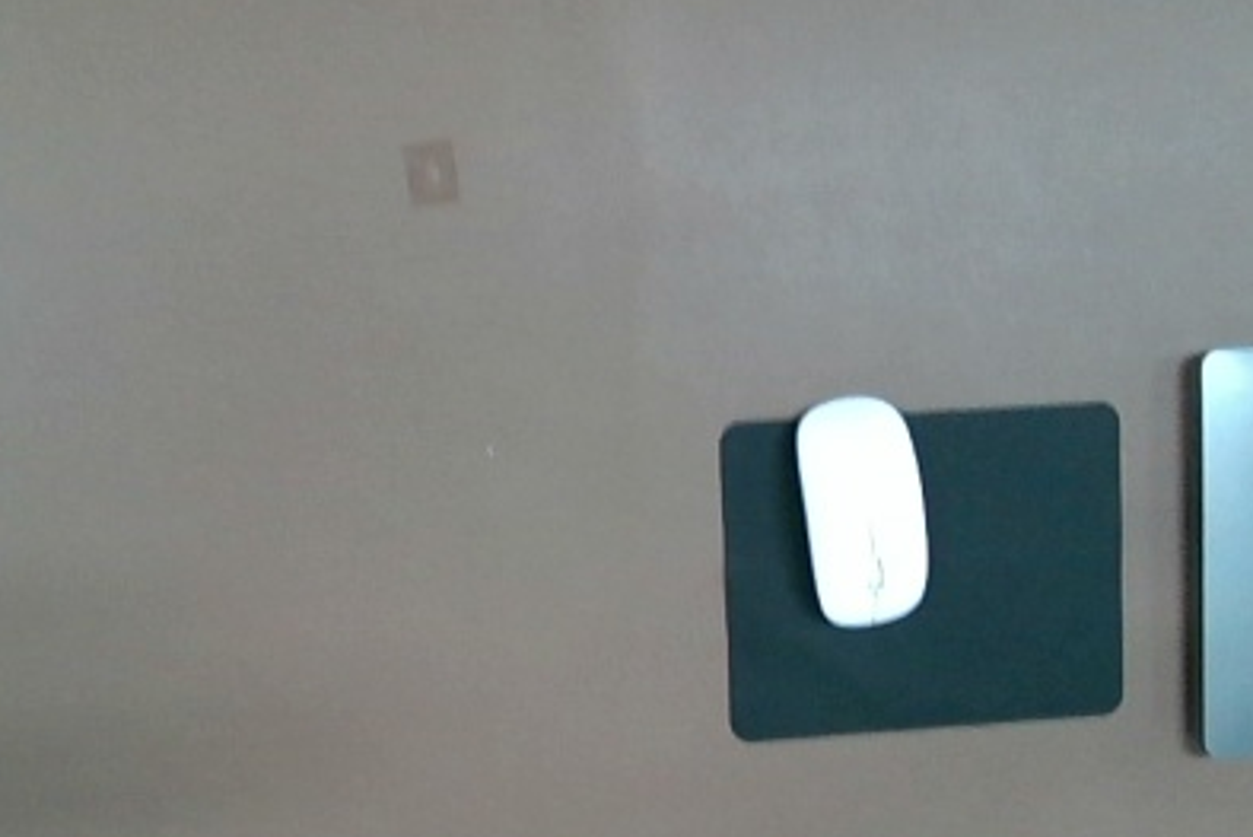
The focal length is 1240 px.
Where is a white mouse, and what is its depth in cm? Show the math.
Position in the image: (860, 466)
Opposite edges: (850, 400), (880, 624)
Span in pixels = sqrt((880 - 850)**2 + (624 - 400)**2) = 226 px
Real span ~ 11.3 cm
Distance = focal length * real span / span in pixels = 1240 * 11.3 / 226 = 62.0 cm
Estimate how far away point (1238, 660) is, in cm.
63.4
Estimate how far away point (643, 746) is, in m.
0.620
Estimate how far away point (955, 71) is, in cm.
60.5
